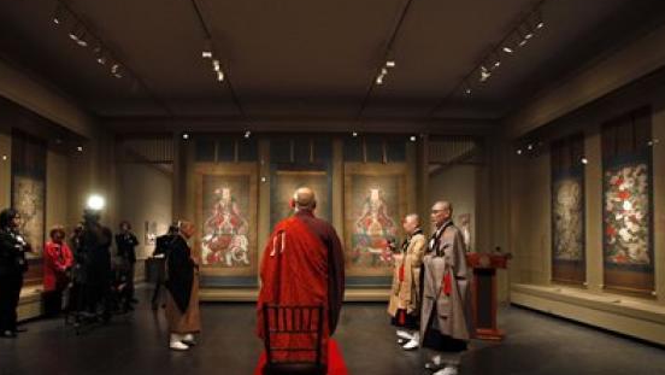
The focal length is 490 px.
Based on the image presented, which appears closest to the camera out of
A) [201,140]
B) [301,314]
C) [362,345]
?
[301,314]

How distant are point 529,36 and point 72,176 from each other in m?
7.79

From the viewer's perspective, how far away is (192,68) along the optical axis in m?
7.22

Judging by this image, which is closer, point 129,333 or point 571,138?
point 129,333

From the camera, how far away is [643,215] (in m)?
6.53

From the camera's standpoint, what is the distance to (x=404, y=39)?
20.7ft

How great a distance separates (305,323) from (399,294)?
289 cm

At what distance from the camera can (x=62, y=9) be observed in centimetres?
520

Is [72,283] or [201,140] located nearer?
[72,283]

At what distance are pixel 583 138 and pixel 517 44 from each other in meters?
2.60

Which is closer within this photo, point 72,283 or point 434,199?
point 72,283

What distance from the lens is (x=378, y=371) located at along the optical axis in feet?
15.2

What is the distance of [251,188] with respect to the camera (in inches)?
383

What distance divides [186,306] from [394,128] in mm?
5869

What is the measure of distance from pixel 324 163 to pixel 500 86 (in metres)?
3.51

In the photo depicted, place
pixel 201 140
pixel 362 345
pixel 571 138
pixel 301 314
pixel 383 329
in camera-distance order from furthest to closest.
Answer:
pixel 201 140 → pixel 571 138 → pixel 383 329 → pixel 362 345 → pixel 301 314

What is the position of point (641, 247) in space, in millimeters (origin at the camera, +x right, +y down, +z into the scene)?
(3926, 769, 6580)

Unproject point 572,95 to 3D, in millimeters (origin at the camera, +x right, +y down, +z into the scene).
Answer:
(3518, -1345, 7516)

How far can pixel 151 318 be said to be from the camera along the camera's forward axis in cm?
741

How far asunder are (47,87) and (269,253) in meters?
6.16

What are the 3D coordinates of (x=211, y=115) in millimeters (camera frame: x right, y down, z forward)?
(-2356, -1403, 9446)

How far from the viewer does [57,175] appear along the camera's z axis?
839 cm

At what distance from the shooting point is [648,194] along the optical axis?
6.45m
